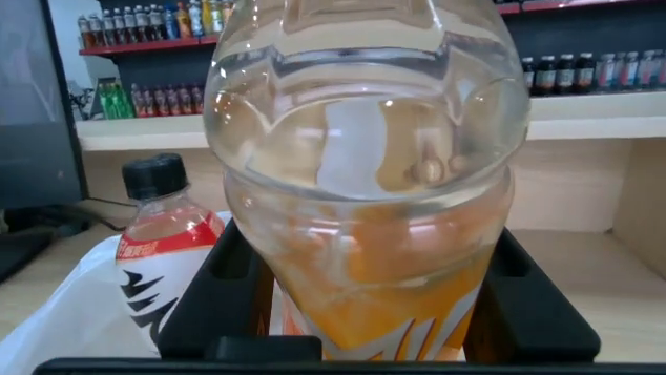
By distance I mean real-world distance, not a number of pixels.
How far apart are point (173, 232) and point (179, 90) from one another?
1946 millimetres

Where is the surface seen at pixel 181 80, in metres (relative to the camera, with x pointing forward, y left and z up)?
(2.006, 0.883, 0.623)

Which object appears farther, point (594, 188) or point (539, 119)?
point (594, 188)

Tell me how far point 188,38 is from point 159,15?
0.17m

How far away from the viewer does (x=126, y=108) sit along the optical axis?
1852mm

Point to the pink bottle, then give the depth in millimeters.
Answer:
(154,256), 172 millimeters

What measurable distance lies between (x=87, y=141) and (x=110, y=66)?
1.76 meters

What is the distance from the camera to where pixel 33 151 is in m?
0.43

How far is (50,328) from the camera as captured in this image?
0.683 ft

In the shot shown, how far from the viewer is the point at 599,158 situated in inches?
16.90

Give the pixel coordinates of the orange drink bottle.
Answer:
(366, 199)

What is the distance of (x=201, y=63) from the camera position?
197.5cm

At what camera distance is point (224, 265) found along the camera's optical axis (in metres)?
0.09

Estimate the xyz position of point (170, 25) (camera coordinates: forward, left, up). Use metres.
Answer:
(1.724, 0.813, 0.811)

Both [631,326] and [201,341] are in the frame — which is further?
[631,326]

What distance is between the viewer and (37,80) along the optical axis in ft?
1.38

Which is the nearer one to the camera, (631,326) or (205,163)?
(631,326)

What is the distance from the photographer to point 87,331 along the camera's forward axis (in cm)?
23.6

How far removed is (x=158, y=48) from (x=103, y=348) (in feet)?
6.11
